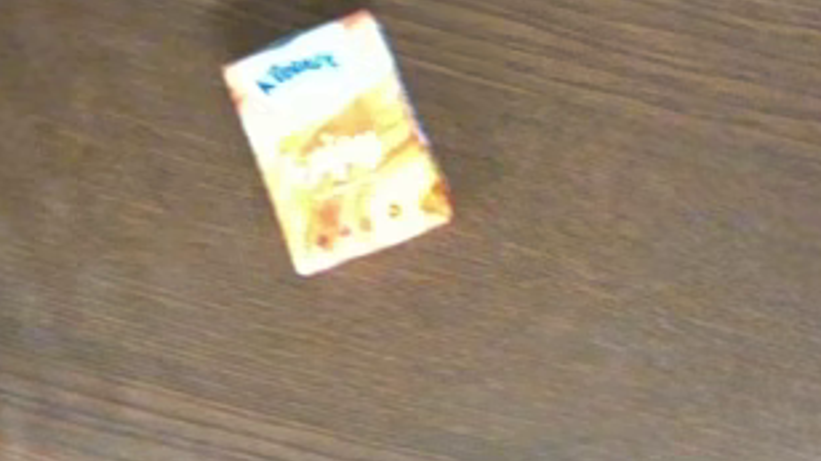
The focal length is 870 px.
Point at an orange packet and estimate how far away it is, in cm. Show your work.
Position in the image: (353, 177)
Endpoints: (300, 36), (379, 248)
Span in the image = √((379 − 300)² + (248 − 36)²) = 226 px
True span ≈ 7.4 cm
Distance from the camera = focal length × true span ÷ span in the image = 870 × 7.4 ÷ 226 = 28.5 cm
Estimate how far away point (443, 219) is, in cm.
28.3
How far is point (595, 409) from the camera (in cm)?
30.1
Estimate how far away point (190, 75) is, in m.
0.316
